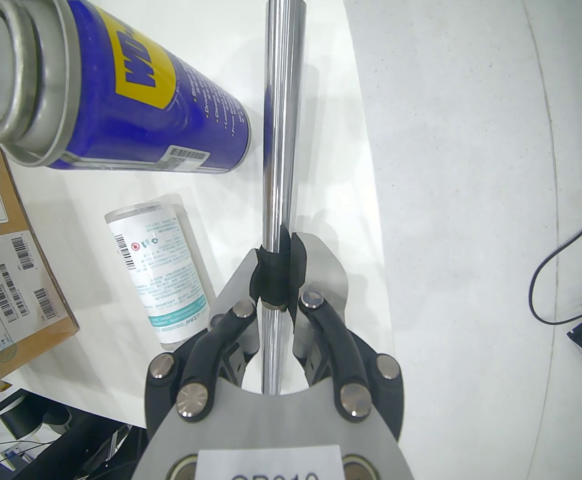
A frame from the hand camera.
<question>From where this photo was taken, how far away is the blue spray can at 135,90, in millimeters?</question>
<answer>55 mm</answer>
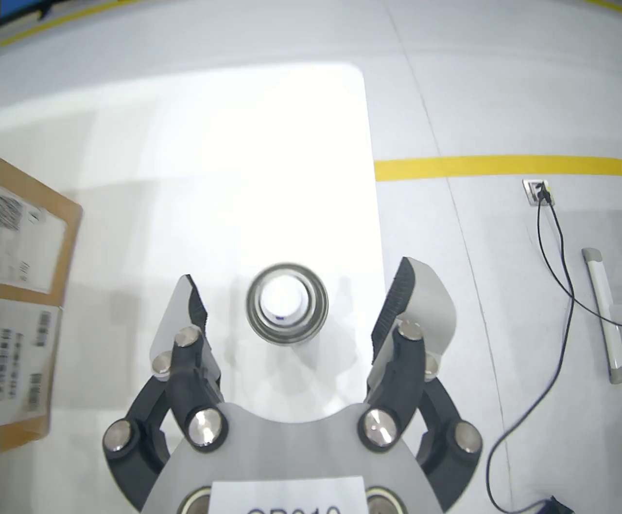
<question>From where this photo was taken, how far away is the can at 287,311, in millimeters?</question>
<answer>116 mm</answer>
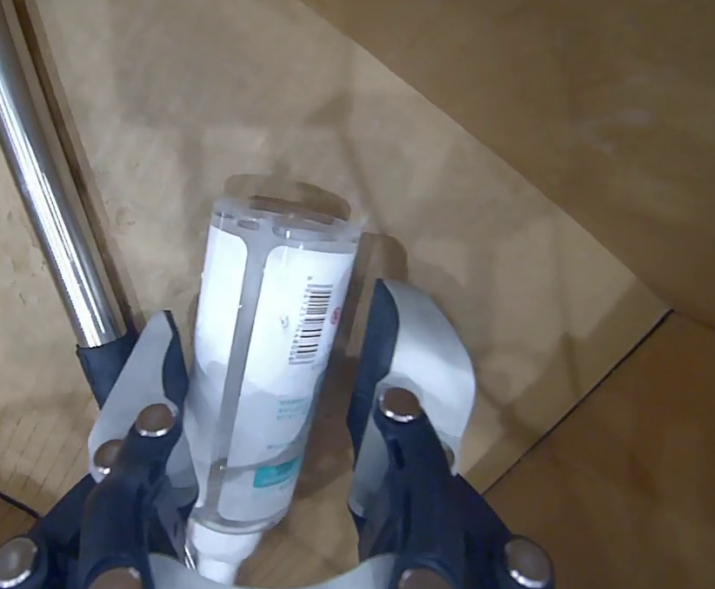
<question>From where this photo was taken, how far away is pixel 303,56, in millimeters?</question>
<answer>117 mm</answer>
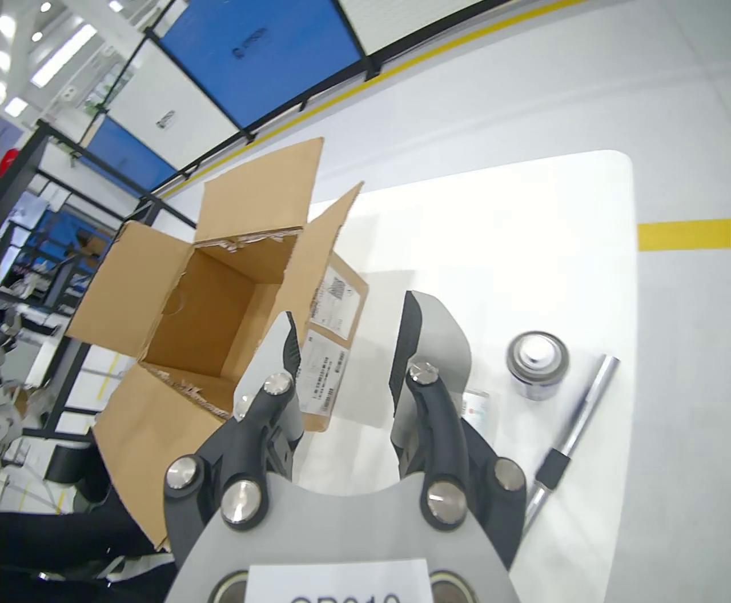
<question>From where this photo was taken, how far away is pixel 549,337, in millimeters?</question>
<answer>216 mm</answer>
